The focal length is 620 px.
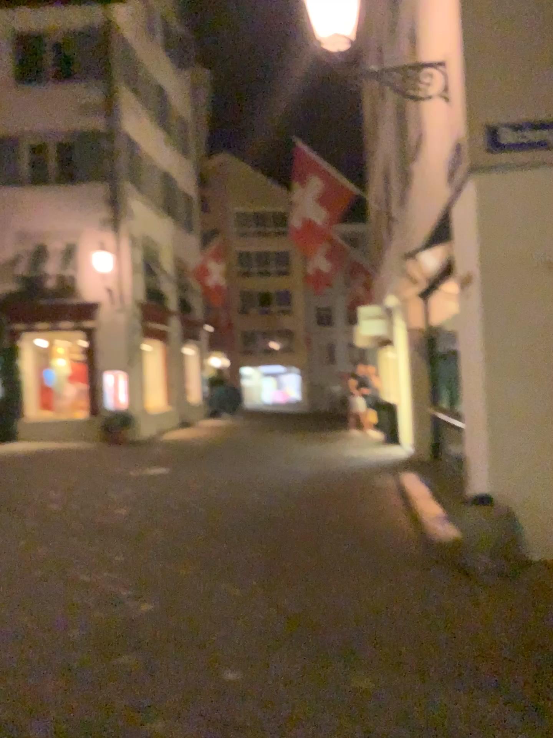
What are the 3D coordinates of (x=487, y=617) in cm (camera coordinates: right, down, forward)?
(125, 152, 370)

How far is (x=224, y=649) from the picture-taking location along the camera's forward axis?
11.2 feet

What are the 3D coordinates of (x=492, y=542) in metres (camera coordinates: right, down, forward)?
(1.58, 1.32, 4.55)

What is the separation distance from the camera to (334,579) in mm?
4391

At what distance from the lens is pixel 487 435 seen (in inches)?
188

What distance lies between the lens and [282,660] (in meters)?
3.27

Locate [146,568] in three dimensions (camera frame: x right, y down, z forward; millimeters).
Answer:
(-982, 1581, 4773)

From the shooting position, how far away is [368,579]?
436 cm

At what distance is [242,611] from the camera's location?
3.92 m

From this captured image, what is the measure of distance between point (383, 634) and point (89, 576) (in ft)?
7.43

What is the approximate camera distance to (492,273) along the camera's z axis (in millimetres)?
4836

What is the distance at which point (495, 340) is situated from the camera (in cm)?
475

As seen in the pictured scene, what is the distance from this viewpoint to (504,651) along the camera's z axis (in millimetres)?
3301

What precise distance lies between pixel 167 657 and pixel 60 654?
597mm
